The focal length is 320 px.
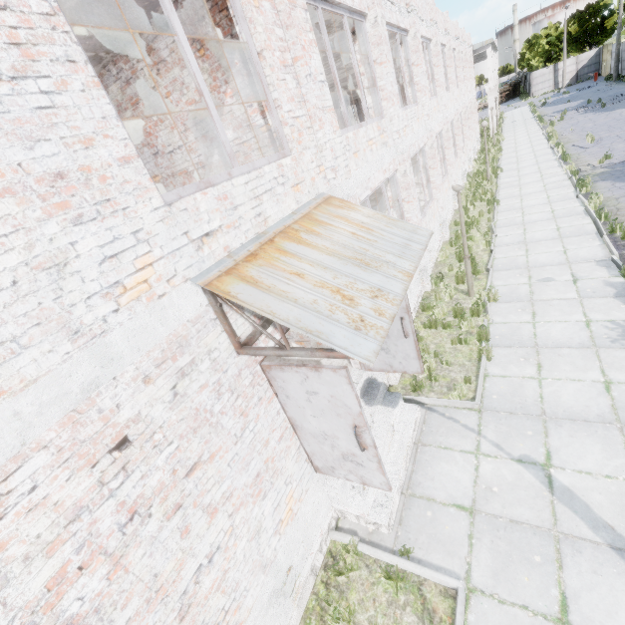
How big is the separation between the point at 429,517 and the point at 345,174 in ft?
19.2

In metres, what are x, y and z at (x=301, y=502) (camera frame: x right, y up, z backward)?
(-0.16, -2.71, -4.53)

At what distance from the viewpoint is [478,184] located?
57.6 ft

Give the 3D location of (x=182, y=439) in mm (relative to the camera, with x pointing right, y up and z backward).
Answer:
(-1224, -1196, -3014)

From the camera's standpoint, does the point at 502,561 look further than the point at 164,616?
Yes

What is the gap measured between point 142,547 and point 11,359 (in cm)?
184

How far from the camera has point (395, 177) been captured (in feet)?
30.3

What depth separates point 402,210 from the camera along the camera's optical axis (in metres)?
9.66

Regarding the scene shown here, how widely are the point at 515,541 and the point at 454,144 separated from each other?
832 inches

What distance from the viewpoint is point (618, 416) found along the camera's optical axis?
5276 mm

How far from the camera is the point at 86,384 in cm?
237

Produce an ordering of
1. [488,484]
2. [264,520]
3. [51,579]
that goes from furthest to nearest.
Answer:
[488,484]
[264,520]
[51,579]

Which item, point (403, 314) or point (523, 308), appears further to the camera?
point (523, 308)

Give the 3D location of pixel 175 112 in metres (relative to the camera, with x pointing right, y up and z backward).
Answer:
(-2.49, 3.65, -5.84)

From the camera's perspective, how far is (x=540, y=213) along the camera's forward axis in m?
13.1

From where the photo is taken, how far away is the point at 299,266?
143 inches

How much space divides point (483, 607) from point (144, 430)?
4.56 m

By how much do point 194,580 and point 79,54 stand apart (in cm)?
461

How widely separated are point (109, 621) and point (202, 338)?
229 centimetres

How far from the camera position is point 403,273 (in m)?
3.88

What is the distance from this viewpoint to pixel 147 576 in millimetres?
2676

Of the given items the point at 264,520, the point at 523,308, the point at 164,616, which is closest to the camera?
the point at 164,616

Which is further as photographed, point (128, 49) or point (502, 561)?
point (128, 49)
